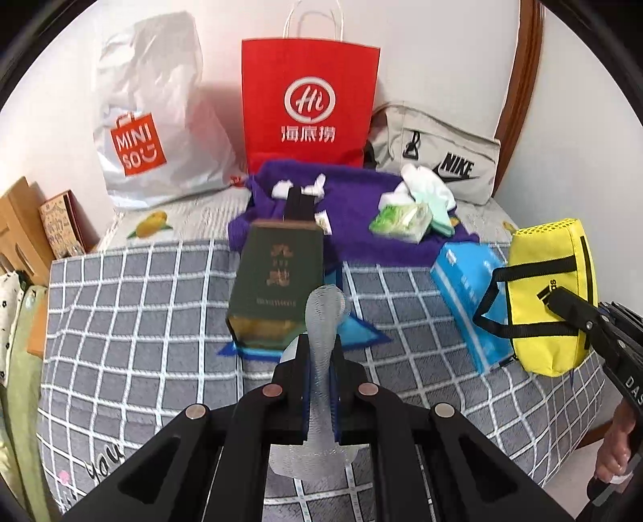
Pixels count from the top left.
Straight-line distance, the dark green box at pixel (273, 277) to the white Miniso bag at pixel (148, 116)?
=> 29.3cm.
Verify: the red paper bag at pixel (309, 104) has smaller depth from the camera than the dark green box at pixel (273, 277). Reply YES or NO.
=> NO.
Say the depth of the purple towel at pixel (353, 209).
=> 38.4cm.
